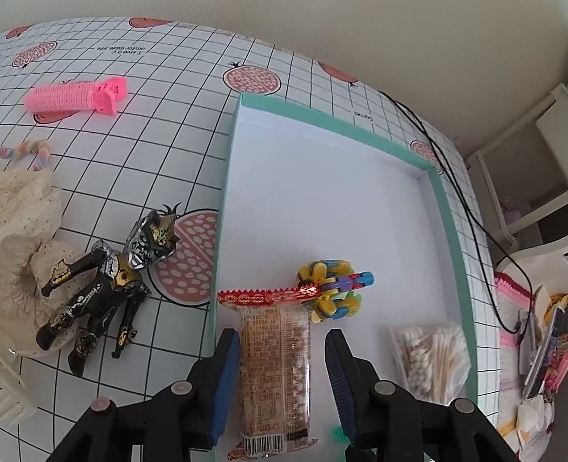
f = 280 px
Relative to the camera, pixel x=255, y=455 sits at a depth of 10.3 centimeters.
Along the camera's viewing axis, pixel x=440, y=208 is 26.6 centimeters out.
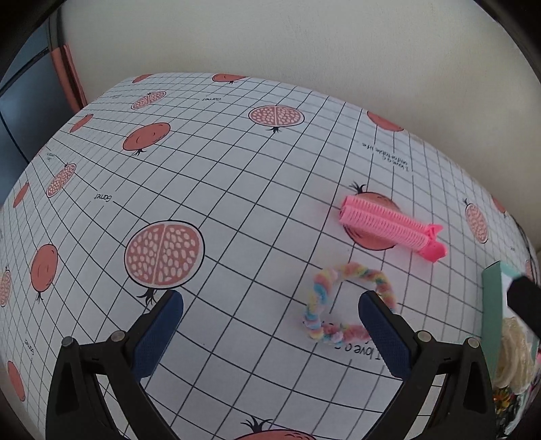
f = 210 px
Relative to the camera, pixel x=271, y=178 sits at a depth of 18.6 centimeters.
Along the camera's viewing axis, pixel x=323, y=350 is 12.0 centimeters out.
